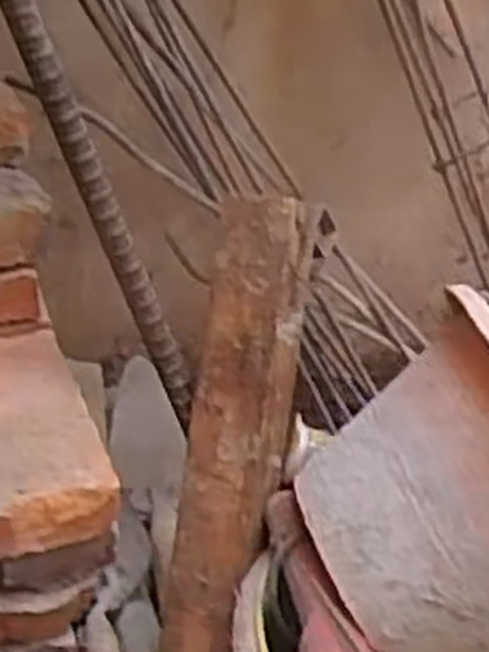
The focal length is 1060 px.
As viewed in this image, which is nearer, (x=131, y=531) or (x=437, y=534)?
(x=437, y=534)

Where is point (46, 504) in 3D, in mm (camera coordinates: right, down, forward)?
(-126, 114, 663)

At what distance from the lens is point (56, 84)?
66.4 cm

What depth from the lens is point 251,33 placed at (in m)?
0.990

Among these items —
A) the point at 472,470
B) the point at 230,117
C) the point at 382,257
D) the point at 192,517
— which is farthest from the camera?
the point at 382,257

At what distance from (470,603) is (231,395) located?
0.217 m

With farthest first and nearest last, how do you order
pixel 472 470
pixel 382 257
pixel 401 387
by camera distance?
pixel 382 257 > pixel 401 387 > pixel 472 470

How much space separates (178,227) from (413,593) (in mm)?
520

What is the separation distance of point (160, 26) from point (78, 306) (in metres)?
0.370

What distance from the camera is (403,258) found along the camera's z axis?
1.194 metres

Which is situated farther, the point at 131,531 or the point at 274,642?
the point at 131,531

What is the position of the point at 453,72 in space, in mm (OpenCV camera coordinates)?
(188, -227, 994)

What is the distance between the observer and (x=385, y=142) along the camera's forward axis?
110.7 cm

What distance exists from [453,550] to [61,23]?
49.5cm

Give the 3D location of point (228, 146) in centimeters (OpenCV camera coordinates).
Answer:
(-1.3, -14.0, 84.3)

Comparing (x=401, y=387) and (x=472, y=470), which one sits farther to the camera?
(x=401, y=387)

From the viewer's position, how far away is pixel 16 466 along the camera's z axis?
0.682 meters

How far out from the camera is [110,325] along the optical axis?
42.81 inches

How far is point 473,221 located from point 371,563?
1.910ft

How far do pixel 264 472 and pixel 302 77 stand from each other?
0.462 meters

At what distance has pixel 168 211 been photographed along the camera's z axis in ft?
3.334

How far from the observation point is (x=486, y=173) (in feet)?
3.810

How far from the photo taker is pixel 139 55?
80.0 centimetres
